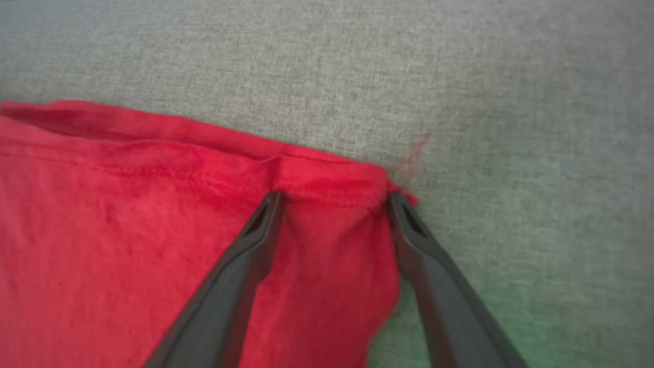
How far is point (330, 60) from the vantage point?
0.416 ft

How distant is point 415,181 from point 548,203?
0.05 m

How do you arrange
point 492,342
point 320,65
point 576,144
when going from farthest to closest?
1. point 320,65
2. point 576,144
3. point 492,342

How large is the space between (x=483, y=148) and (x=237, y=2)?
0.474 ft

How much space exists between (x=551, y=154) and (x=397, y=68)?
7.2 centimetres

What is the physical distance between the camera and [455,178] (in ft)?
0.36

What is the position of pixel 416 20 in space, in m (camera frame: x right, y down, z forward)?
(0.040, -0.074, 0.119)

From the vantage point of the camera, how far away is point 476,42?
0.11 metres

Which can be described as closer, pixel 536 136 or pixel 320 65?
pixel 536 136

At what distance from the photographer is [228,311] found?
6.6cm

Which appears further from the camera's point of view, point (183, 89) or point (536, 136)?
point (183, 89)

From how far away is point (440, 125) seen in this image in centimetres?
11.4

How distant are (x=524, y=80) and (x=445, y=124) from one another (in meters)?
0.04

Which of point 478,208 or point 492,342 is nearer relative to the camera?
point 492,342

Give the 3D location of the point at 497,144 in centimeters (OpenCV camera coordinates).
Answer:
(7.1, -1.6, 10.8)

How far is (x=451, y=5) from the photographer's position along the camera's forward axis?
0.12 meters

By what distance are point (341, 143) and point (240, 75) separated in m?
0.07

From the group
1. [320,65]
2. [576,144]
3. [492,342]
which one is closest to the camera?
[492,342]

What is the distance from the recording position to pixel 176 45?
0.15 m

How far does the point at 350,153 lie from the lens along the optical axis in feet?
0.39

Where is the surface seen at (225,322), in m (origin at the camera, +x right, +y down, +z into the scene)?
(-0.024, 0.033, 0.064)

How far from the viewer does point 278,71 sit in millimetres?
132

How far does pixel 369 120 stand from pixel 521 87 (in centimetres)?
6.4
